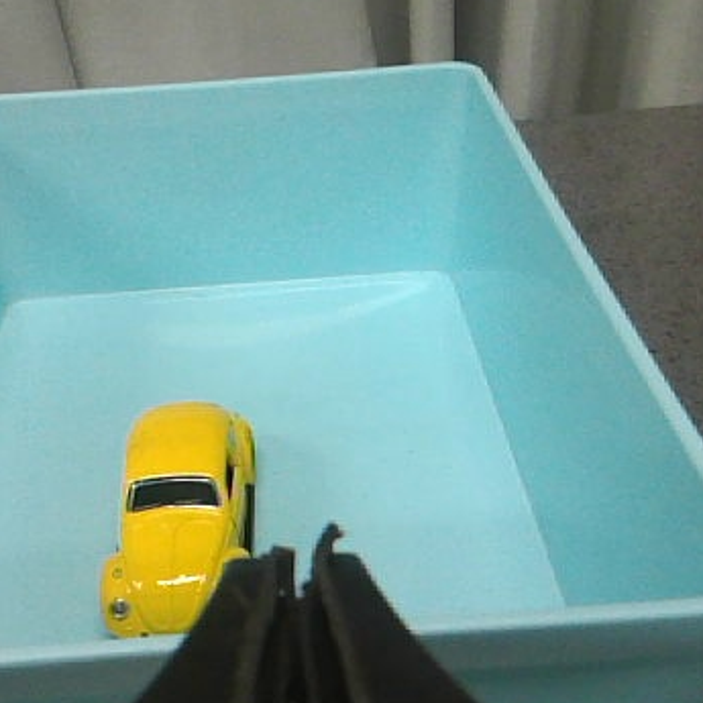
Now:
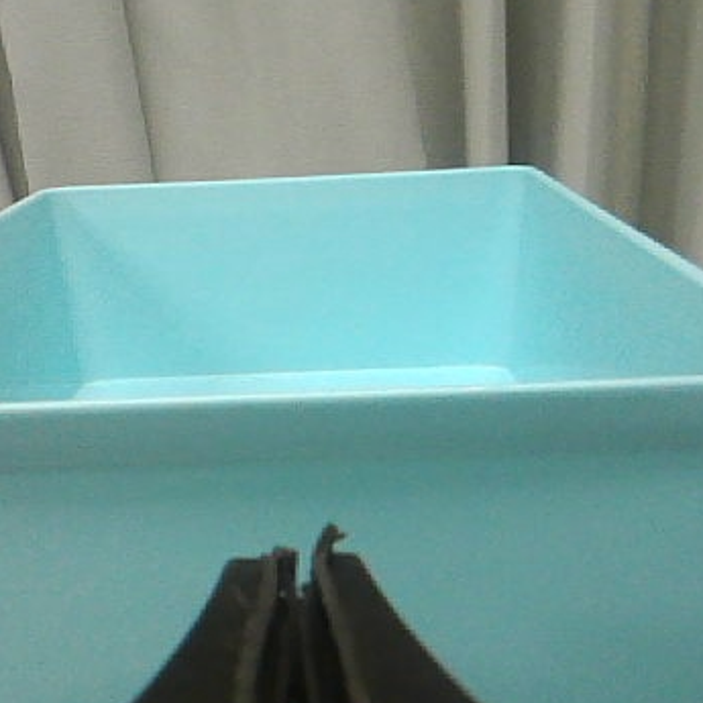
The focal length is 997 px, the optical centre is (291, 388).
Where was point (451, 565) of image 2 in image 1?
out of view
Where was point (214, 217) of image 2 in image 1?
[133, 128]
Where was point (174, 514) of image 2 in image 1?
out of view
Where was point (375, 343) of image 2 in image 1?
[313, 252]
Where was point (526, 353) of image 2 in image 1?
[468, 275]
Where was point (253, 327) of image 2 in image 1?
[183, 240]
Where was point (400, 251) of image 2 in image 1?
[337, 159]
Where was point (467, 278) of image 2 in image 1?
[408, 184]
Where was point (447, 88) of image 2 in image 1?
out of view
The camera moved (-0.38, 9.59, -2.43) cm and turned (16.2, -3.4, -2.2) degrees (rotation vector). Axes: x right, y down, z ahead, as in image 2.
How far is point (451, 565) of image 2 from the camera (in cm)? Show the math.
Same point in image 1: out of view, so can't triangulate
Depth by eye ≈ 20.6 cm
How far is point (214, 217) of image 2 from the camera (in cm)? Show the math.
Same point in image 1: (133, 128)
Lens distortion: small
With the camera's turn undone = (133, 128) rotated by (-16.2, 3.4, 2.2) degrees = (202, 412)
Disparity in y = 412 − 217 = 195 px
Pixels from centre = 412 − 388 = 24 px
Depth = (focal length × move down − pixels from centre × move ahead) / disparity = (997 × 9.59 − 24 × (-2.43)) / 195 = (9561.23 − (-58.32)) / 195 = 9619.55 / 195 = 49.3 cm
